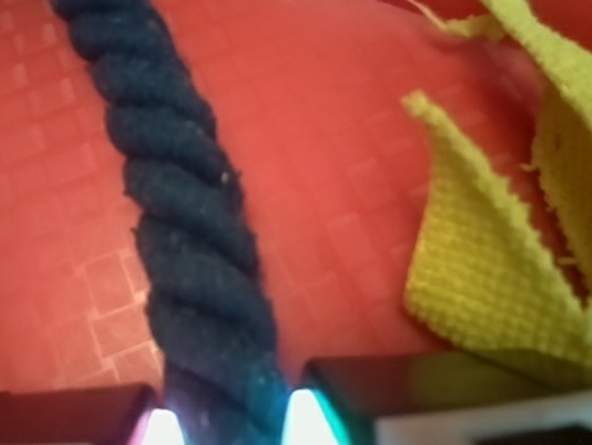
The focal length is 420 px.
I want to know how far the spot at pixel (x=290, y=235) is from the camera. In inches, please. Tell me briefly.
From the lens, the spot at pixel (x=290, y=235) is about 3.1 in away.
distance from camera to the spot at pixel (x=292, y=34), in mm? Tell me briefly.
In camera coordinates, the spot at pixel (x=292, y=34) has a depth of 89 mm.
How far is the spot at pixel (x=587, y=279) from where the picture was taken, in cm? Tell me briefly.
The spot at pixel (x=587, y=279) has a depth from the camera of 7.6 cm.
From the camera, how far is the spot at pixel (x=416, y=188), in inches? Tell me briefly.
Looking through the camera, the spot at pixel (x=416, y=188) is about 3.3 in away.
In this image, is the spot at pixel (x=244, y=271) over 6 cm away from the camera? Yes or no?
Yes.
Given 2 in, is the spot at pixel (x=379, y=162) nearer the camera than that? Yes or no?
No.
